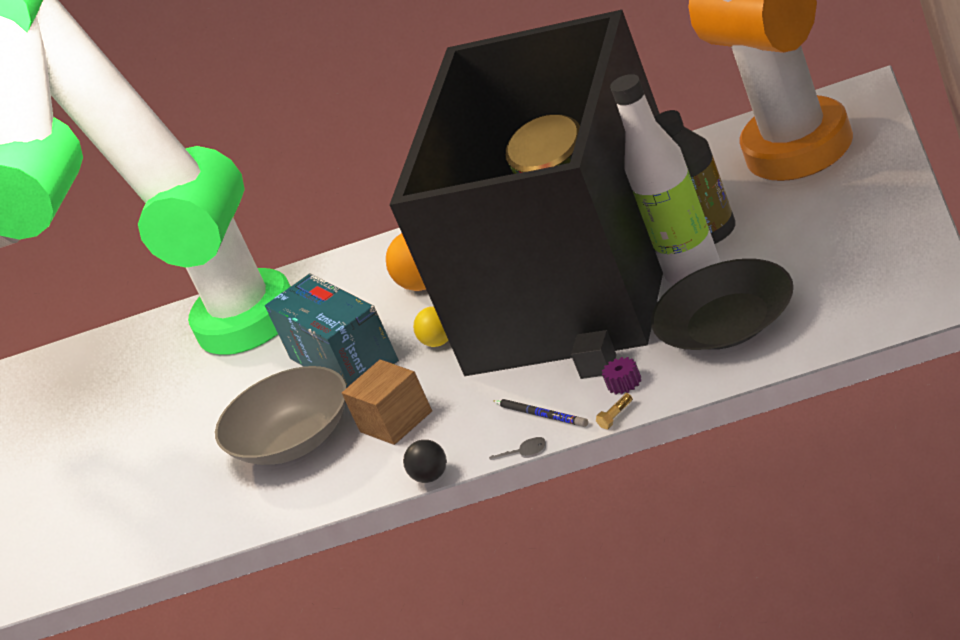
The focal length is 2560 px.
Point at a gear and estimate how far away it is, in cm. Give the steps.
Pixel: (621, 375)
Edge pixels: (605, 382), (638, 369)
Apparent span = √((638 - 605)² + (382 - 369)²) = 35 px
Physical span ≈ 3.5 cm
Distance from the camera = focal length · physical span / apparent span = 2560 · 3.5 / 35 = 256.0 cm
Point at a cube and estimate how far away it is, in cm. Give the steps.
Pixel: (592, 353)
Edge pixels: (590, 333), (597, 376)
Apparent span = √((597 - 590)² + (376 - 333)²) = 44 px
Physical span ≈ 4.3 cm
Distance from the camera = focal length · physical span / apparent span = 2560 · 4.3 / 44 = 250.2 cm
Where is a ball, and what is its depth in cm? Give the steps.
Pixel: (424, 461)
Edge pixels: (403, 461), (446, 461)
Apparent span = 446 - 403 = 43 px
Physical span ≈ 4.2 cm
Distance from the camera = focal length · physical span / apparent span = 2560 · 4.2 / 43 = 250.0 cm
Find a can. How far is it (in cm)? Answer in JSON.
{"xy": [542, 143], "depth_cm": 268.7}
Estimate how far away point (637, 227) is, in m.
2.606
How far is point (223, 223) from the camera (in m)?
2.754
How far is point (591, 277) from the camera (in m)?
2.532
